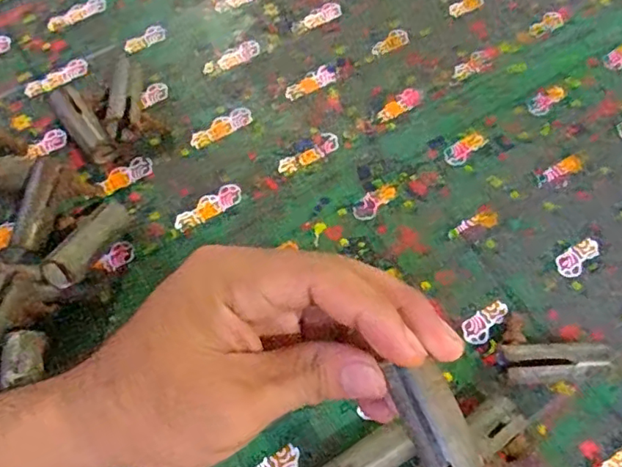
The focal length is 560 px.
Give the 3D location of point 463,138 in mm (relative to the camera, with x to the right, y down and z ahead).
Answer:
(107, -66, 396)

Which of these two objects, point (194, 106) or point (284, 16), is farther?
point (284, 16)

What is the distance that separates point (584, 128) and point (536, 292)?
13.9 cm

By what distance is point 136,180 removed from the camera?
0.375m

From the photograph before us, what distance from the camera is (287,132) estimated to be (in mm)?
395

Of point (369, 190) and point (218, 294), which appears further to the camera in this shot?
point (369, 190)

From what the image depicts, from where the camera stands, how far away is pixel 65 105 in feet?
1.278

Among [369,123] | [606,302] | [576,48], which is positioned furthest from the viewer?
[576,48]

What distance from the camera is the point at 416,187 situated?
37.9 cm

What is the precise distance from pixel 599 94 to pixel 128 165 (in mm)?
343

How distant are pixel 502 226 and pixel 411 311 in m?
0.185

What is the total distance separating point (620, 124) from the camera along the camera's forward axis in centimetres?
40.7

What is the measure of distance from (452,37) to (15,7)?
343mm

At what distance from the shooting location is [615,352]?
32.7 centimetres

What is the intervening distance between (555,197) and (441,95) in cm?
11.0

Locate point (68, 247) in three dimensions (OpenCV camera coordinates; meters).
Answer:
(-0.132, 0.008, 0.305)

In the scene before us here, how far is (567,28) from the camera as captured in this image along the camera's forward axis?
454mm

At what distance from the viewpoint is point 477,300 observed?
0.342m

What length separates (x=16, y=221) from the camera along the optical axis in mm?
348

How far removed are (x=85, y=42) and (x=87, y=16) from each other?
30 mm

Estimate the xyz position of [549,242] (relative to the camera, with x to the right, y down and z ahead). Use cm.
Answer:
(15.4, 0.6, 36.1)

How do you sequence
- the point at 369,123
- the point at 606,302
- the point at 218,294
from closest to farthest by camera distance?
the point at 218,294
the point at 606,302
the point at 369,123

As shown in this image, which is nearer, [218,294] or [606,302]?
[218,294]
